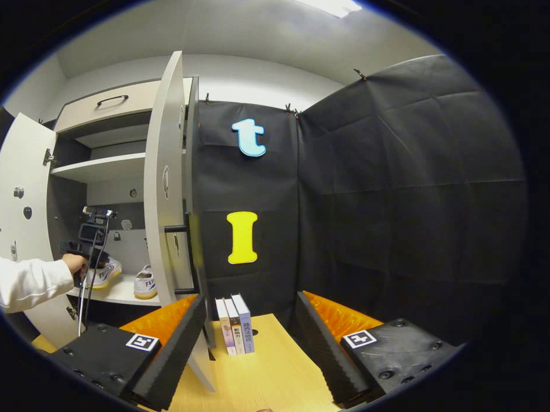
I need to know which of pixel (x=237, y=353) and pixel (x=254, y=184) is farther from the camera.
Pixel (x=254, y=184)
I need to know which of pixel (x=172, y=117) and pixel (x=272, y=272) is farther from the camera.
Pixel (x=272, y=272)
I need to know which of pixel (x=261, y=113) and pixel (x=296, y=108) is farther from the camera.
Pixel (x=296, y=108)
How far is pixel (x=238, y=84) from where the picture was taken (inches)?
49.0 inches
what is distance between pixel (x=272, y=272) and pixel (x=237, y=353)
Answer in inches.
26.2 inches
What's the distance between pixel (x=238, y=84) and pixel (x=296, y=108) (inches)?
21.3 inches
